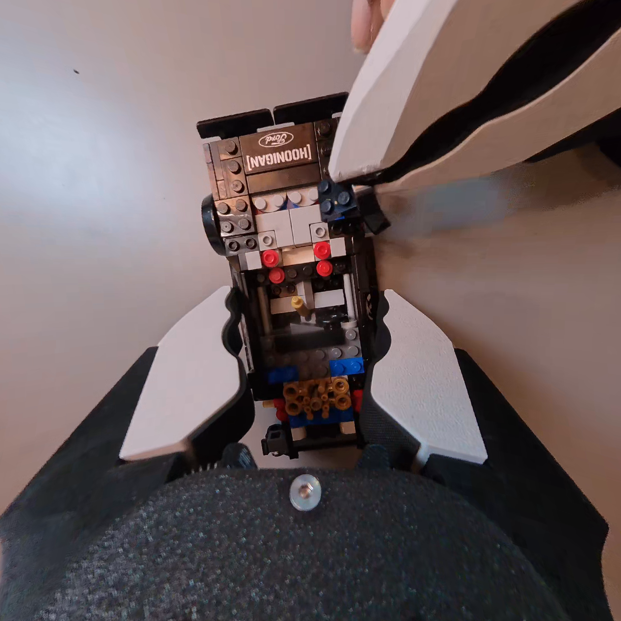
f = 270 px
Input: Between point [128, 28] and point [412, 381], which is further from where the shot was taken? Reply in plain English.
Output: Point [128, 28] is further away.
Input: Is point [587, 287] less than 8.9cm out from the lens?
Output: no
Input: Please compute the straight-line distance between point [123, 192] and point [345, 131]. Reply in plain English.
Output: Just about 13.3cm.
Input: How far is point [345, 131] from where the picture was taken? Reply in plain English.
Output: It's 7.7cm away.
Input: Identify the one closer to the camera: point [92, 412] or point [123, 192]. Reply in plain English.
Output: Should be point [92, 412].
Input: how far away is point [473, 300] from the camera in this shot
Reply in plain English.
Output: 14.3cm, roughly.
